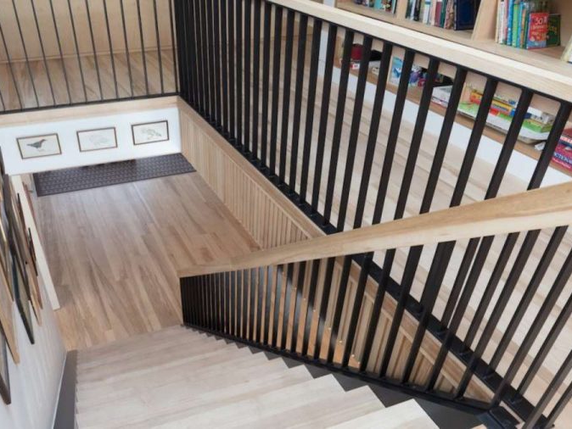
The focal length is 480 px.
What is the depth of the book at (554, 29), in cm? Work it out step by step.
Opposite edges: (554, 13), (553, 46)
Real size ~ 20.0 cm
Size in pixels = sqrt((554 - 553)**2 + (46 - 13)**2) = 33 px
Depth = focal length * real size / size in pixels = 480 * 20.0 / 33 = 290.9 cm
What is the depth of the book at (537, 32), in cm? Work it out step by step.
Opposite edges: (539, 11), (535, 48)
Real size ~ 22.3 cm
Size in pixels = sqrt((539 - 535)**2 + (48 - 11)**2) = 37 px
Depth = focal length * real size / size in pixels = 480 * 22.3 / 37 = 289.3 cm
